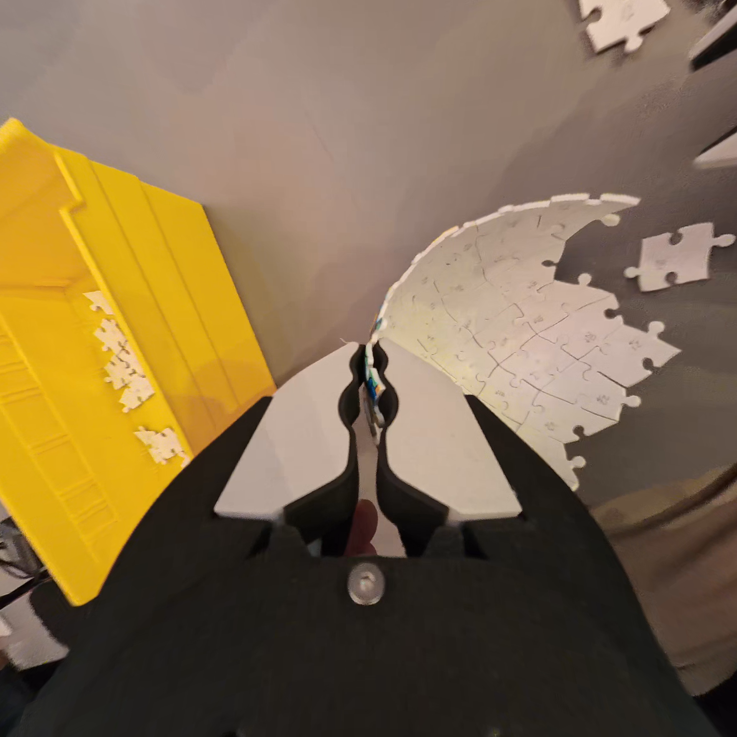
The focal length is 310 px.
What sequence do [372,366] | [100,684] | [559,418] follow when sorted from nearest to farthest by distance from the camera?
[100,684]
[372,366]
[559,418]

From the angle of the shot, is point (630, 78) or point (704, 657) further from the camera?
point (704, 657)

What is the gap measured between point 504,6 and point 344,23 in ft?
0.27

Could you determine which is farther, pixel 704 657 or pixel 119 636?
pixel 704 657

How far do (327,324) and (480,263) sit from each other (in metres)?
0.12

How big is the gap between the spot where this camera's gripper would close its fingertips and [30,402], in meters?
0.31

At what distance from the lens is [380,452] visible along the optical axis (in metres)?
0.07

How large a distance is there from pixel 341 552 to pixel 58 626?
2.445 feet

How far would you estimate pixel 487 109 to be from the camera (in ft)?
0.53

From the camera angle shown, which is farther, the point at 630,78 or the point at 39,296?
the point at 39,296

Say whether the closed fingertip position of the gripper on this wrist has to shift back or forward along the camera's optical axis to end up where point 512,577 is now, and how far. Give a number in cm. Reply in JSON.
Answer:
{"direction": "back", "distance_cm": 9.3}

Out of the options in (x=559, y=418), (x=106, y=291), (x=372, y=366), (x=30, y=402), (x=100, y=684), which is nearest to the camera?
(x=100, y=684)

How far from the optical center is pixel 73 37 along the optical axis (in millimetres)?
214

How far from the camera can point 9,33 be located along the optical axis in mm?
227

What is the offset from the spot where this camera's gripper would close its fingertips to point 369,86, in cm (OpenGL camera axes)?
(0.0, 14.9, -3.1)

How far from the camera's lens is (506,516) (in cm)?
6.2

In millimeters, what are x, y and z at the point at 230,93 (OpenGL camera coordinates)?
(-88, 175, -197)

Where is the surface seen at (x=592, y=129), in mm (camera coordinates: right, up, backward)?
(111, 118, -153)

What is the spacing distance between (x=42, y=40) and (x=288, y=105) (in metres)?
0.20

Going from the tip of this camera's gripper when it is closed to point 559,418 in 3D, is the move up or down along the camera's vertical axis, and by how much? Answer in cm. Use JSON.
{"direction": "down", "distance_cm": 3.6}

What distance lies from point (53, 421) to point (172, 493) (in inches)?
12.08

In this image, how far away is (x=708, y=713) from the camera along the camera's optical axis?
231 mm

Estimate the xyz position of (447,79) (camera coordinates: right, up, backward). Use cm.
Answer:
(4.2, 15.3, -16.3)

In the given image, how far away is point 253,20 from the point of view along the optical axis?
7.09 inches

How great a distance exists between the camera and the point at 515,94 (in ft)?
0.52

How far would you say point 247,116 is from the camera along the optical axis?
0.20 m

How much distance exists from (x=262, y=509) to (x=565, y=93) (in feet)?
0.72
